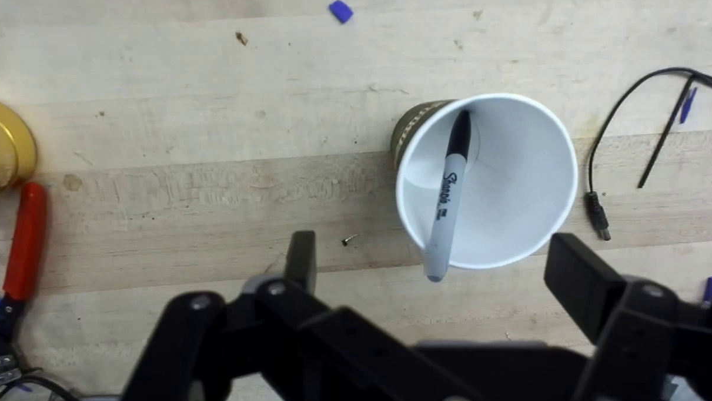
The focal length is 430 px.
- If I'm looking through this camera, how far away is point (401, 32)? Use inches.
- About 11.2 inches
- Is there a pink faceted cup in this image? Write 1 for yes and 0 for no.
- 0
- Does this frame include the marker? Write 1 for yes and 0 for no.
- 1
- How far does point (403, 62) lie from the point of view of this shot? Use inches.
- About 11.4 inches
